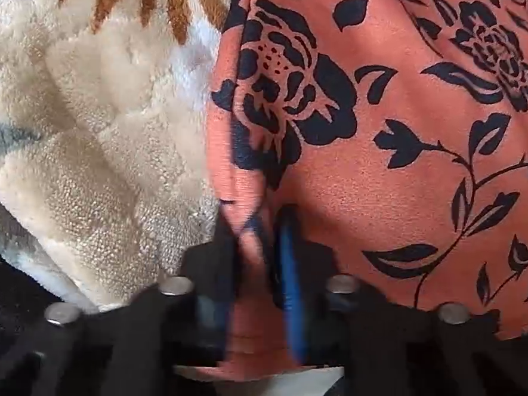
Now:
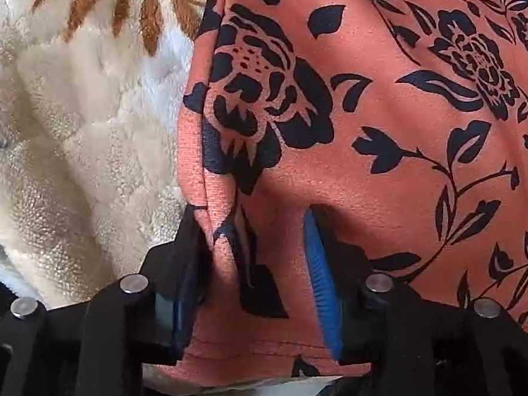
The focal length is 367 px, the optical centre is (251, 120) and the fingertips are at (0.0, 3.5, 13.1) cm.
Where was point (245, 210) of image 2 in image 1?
[271, 205]
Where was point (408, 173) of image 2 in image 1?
[427, 167]
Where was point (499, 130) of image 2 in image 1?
[519, 122]
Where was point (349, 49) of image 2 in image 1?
[373, 41]
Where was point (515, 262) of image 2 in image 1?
out of view
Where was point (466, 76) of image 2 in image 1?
[487, 68]
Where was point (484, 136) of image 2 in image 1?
[504, 129]
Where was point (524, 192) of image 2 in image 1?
out of view
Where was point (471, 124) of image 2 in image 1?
[491, 117]
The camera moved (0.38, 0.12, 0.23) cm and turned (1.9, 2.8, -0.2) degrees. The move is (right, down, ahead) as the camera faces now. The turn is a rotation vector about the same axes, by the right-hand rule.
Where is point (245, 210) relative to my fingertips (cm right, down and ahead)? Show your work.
In image 1: (271, 205)
Lens distortion: too large to triangulate
Estimated depth ≈ 11.2 cm
Right of the camera = (x − centre x) × depth / focal length = (245 − 251) × 11.2 / 367 = -0.2 cm
Down from the camera = (y − centre y) × depth / focal length = (210 − 120) × 11.2 / 367 = 2.7 cm
From the fingertips = (right, down, depth) − fingertips = (-0.2, 2.7, 11.2) − (0.0, 3.5, 13.1) = (-0.2, -0.8, -1.9) cm
Would the fingertips close on that exact spot? maybe
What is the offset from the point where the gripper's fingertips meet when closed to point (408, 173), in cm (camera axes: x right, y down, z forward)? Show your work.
In image 1: (427, 167)
Lens distortion: too large to triangulate
Estimated depth ≈ 13.7 cm
Right of the camera ≈ 6.3 cm
Down from the camera ≈ 2.2 cm
From the fingertips = (right, down, depth) − fingertips = (6.3, 2.2, 13.7) − (0.0, 3.5, 13.1) = (6.3, -1.3, 0.6) cm
Would the fingertips close on that exact spot? no
